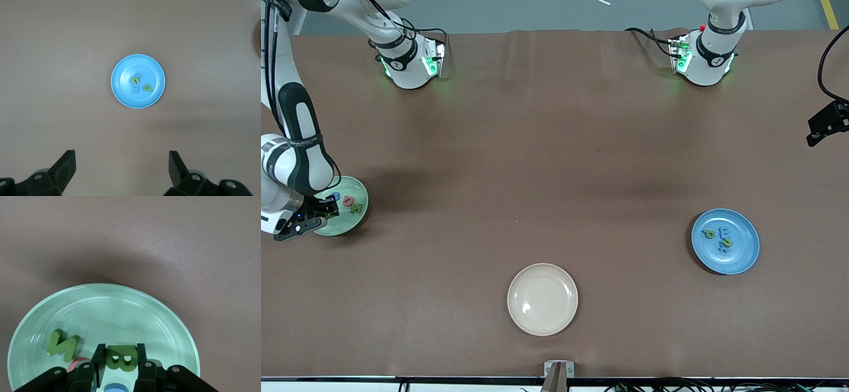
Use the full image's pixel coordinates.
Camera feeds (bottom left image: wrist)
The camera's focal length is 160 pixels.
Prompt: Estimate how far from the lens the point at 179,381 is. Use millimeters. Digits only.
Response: 97

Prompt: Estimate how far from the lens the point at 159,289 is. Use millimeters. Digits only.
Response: 168

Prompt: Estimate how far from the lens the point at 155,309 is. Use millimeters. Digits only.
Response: 159

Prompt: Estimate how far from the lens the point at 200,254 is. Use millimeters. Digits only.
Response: 159

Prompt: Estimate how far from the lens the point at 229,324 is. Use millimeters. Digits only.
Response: 174

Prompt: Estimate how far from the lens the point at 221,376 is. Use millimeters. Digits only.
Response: 188

